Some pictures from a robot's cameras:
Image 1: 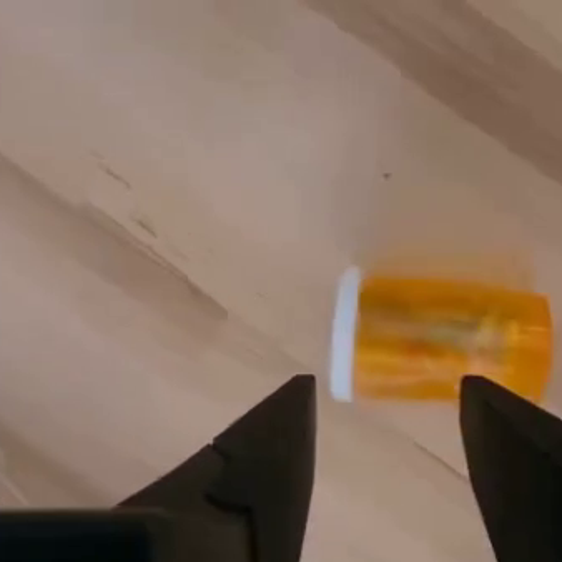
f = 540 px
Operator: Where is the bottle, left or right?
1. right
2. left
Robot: 1. right
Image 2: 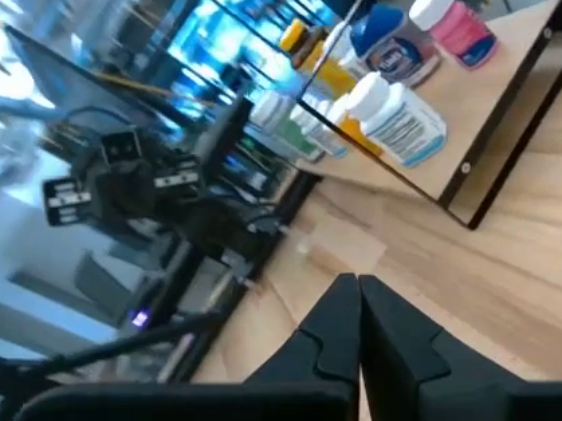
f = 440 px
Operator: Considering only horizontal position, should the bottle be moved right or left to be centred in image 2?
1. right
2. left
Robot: 2. left
